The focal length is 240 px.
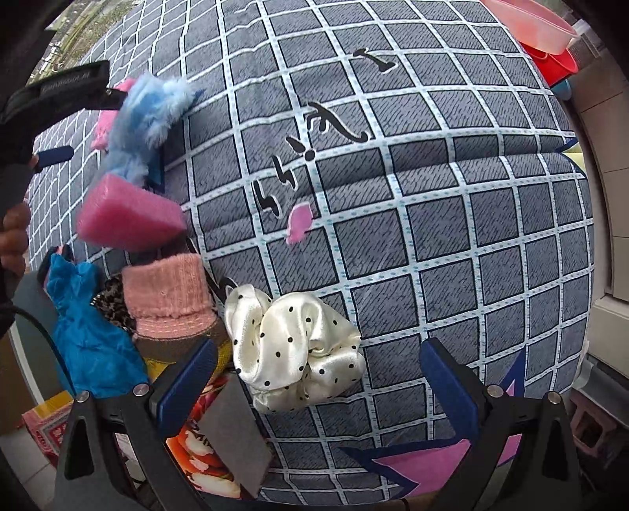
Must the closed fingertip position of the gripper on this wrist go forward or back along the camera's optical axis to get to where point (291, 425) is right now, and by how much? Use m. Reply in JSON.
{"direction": "forward", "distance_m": 0.033}

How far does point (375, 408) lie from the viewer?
151 millimetres

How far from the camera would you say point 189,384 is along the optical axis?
80 mm

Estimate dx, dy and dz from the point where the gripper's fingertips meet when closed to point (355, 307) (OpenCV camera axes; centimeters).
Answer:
(2.3, -1.3, 1.5)

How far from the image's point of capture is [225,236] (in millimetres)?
148

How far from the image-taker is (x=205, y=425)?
108mm

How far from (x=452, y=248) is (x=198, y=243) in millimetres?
165

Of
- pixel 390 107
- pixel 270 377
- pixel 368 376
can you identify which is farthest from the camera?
pixel 368 376

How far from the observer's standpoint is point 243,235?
146 mm

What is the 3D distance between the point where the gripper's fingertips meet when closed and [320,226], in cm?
6.2

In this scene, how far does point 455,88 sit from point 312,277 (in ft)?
0.55

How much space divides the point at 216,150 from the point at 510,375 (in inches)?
10.85

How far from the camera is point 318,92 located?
130 millimetres

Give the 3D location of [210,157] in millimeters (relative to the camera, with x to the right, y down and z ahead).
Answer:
(-74, -78, 145)

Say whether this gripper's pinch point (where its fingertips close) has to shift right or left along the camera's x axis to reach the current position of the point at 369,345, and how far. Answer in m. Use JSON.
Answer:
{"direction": "right", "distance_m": 0.033}

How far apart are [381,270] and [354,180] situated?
0.182 ft

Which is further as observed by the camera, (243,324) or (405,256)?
(405,256)

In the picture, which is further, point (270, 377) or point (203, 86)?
point (203, 86)

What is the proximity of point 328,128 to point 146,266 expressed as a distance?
0.453 ft

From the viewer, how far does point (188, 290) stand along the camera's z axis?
0.13 meters

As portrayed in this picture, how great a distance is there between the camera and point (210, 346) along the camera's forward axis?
0.336 ft

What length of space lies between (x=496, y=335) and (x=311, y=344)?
13.1cm

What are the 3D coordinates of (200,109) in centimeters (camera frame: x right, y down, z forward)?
(-8.9, -12.3, 14.2)

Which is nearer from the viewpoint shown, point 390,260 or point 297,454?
point 390,260

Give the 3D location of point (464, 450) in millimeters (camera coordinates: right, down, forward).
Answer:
(132, 161, 140)

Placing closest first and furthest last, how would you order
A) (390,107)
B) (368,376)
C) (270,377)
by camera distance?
(270,377), (390,107), (368,376)

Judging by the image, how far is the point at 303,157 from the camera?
0.441ft
